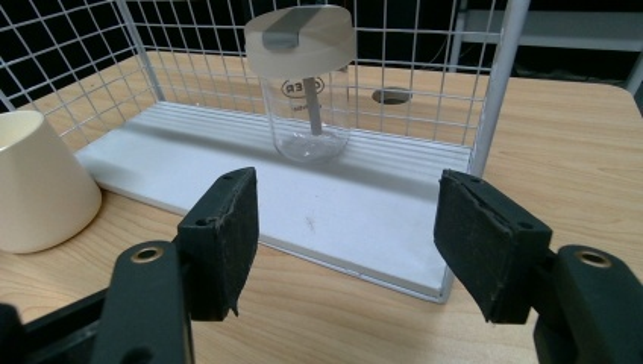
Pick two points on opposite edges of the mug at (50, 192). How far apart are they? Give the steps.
Real span ≈ 9.7 cm
Endpoints: (50, 125), (50, 246)
Span in the image = 246 − 125 = 121 px
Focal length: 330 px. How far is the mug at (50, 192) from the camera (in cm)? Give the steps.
Depth = focal length × real span / span in the image = 330 × 9.7 / 121 = 26.5 cm
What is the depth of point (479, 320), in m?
0.190
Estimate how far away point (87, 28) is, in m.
0.962
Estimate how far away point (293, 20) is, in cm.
23.5
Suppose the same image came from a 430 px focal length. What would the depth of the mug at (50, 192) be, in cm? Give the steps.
Depth = focal length × real span / span in the image = 430 × 9.7 / 121 = 34.5 cm
